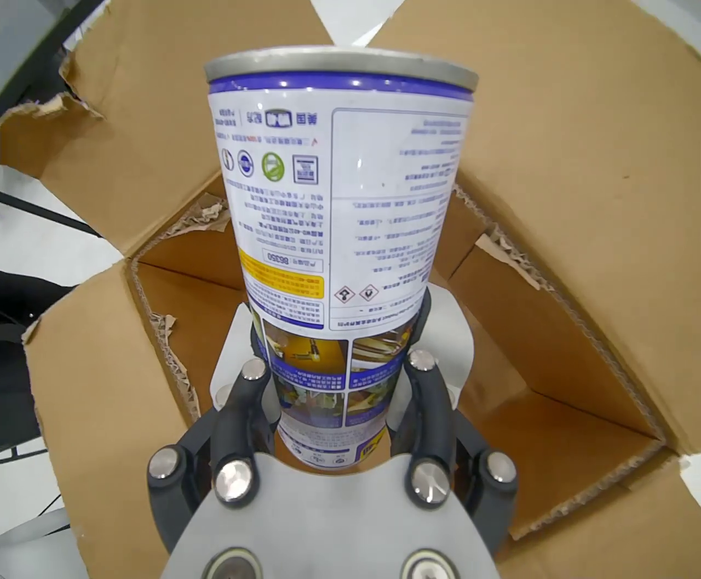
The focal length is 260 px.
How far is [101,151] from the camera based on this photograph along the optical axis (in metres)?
0.178

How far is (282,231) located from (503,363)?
0.293 meters

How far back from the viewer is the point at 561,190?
0.139 meters

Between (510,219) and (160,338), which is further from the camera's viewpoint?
(160,338)

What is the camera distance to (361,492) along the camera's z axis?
0.186ft

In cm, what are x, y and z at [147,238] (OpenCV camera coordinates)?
(-16.4, -3.9, 21.1)

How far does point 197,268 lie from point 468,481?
0.286m

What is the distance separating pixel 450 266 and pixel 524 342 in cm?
8.9

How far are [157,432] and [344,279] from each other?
191 millimetres

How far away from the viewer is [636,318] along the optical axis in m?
0.124

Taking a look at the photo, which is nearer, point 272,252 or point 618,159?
point 272,252

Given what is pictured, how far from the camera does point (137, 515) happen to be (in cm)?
15.8

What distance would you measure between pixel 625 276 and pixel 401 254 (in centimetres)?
14.2

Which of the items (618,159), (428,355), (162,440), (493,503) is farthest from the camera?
(162,440)

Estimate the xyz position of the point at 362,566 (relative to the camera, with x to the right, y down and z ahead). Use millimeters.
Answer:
(3, 50, 45)

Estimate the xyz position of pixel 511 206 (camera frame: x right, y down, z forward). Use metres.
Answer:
(0.092, -0.045, 0.146)

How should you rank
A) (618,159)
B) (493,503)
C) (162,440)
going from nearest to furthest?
1. (493,503)
2. (618,159)
3. (162,440)

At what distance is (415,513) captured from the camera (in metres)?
0.053

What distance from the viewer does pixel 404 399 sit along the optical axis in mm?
87

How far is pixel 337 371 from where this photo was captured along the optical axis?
8.1 cm

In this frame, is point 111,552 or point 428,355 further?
point 111,552

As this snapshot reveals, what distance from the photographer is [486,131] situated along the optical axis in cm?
15.4

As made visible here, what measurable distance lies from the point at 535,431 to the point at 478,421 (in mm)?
71
